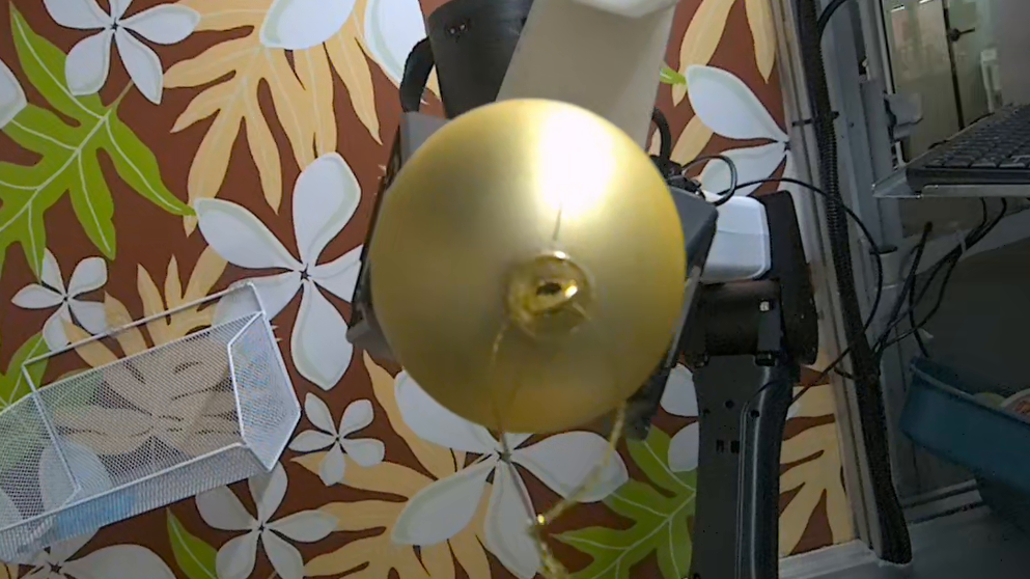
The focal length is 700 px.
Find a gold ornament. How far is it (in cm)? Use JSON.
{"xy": [527, 239], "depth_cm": 10.8}
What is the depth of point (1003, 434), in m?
0.63
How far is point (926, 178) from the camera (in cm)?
59.4
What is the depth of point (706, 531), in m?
0.47
